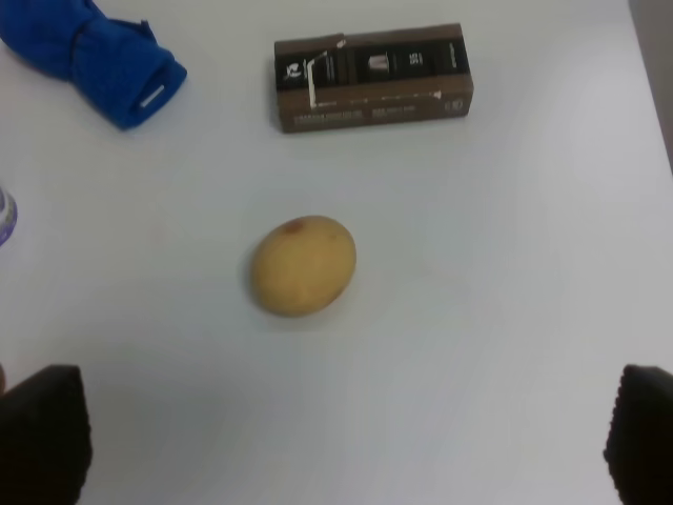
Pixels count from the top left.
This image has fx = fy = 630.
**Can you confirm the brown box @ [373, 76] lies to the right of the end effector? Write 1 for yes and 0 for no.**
1

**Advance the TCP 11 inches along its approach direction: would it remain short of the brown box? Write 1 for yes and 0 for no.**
1

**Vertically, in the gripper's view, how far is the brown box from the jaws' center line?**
Offset is 0.7 inches up.

